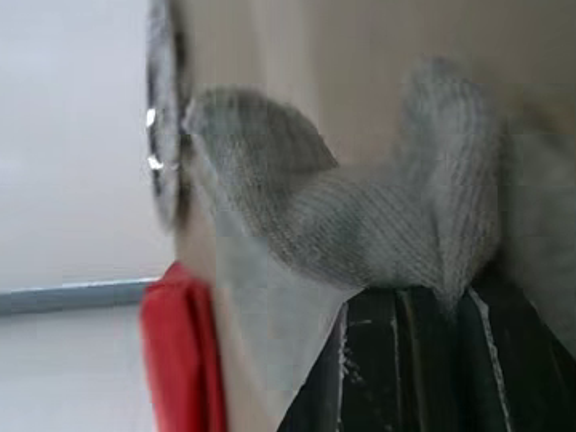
depth of pixel <295, 141>: 4.0 inches
more distant: pixel <567, 154> or pixel <304, 429>: pixel <567, 154>
pixel <189, 388> depth value: 16.6 inches
camera depth of pixel <501, 152>: 3.5 inches
nearer of pixel <533, 215> and pixel <500, 397>: pixel <500, 397>
pixel <533, 215> → pixel <501, 152> length: 0.4 inches
Euclidean distance pixel <567, 154> to pixel <304, 429>: 2.1 inches
